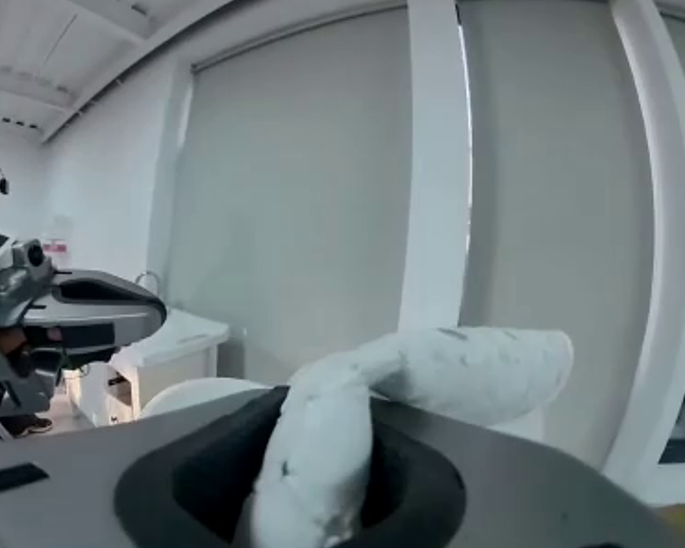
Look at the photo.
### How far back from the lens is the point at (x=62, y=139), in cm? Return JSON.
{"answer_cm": 218.9}

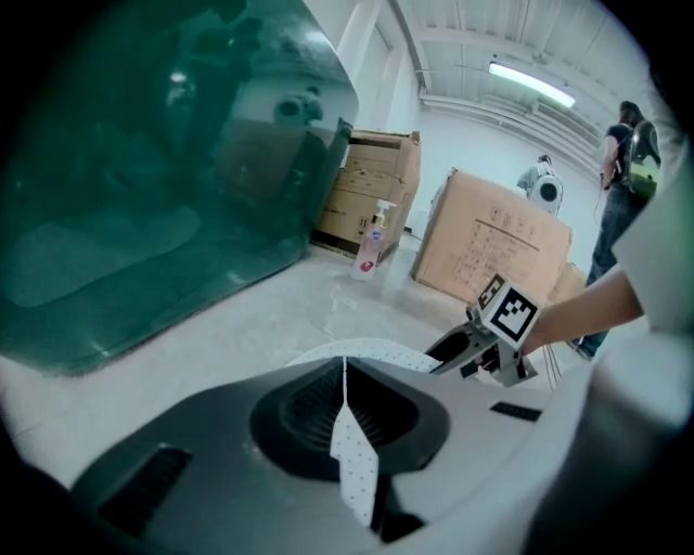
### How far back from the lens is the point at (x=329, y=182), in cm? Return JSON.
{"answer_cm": 45.6}

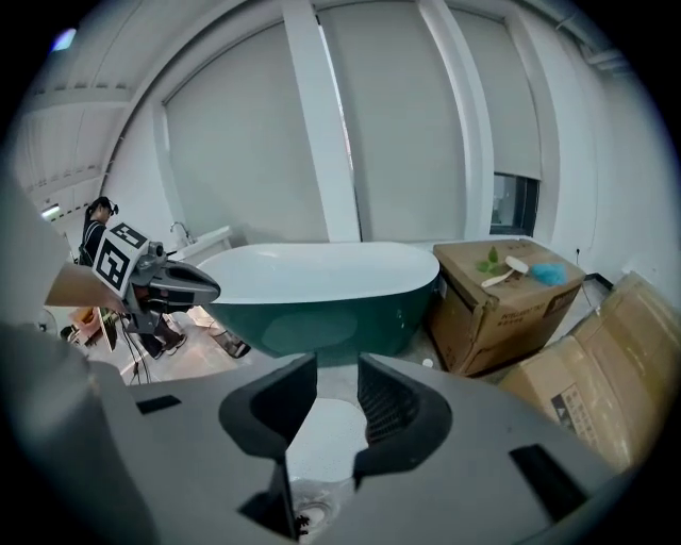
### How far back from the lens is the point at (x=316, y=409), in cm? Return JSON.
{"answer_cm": 62.3}

